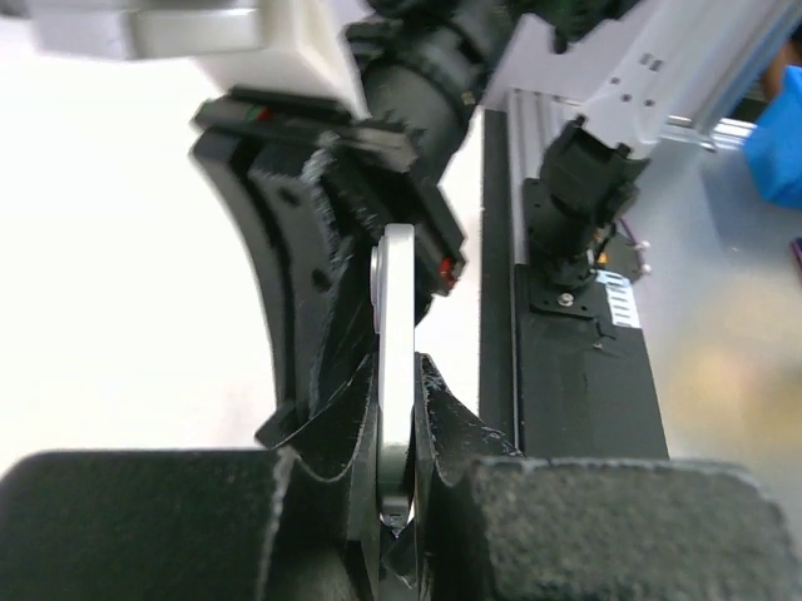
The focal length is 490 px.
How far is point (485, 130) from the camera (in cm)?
66.4
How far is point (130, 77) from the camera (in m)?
0.620
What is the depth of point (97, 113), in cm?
57.2
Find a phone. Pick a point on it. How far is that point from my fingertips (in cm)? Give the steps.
Where the fingertips would meet: pixel (398, 365), depth ≈ 14.9 cm
Phone: pixel (395, 301), depth ≈ 11.2 cm
Ahead = object depth - fingertip depth = 11.2 - 14.9 = -3.7 cm
Right of the fingertips ≈ 0.0 cm
Down from the fingertips ≈ -1.9 cm
Straight-line distance = √(ahead² + right² + down²) = √((-3.7)² + 0.0² + (-1.9)²) = 4.2 cm
